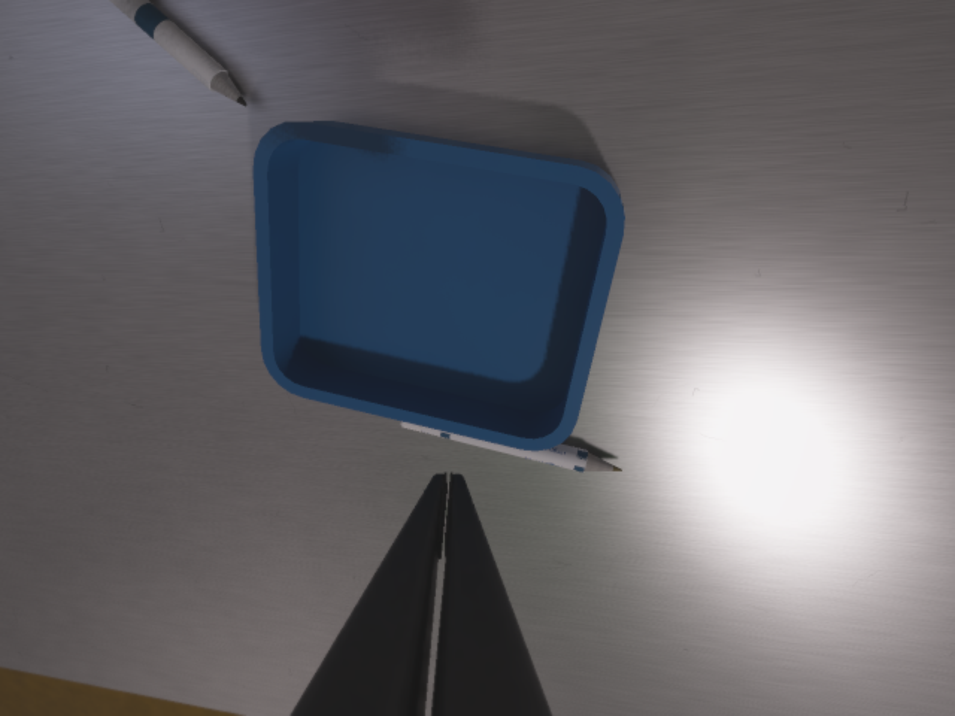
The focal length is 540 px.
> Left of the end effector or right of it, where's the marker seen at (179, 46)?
Left.
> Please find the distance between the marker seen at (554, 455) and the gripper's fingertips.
0.129m.
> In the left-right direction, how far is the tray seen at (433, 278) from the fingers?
0.016m to the left.
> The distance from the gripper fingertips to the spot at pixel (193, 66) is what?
0.214m.
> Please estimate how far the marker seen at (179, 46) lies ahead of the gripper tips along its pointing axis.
0.157m.
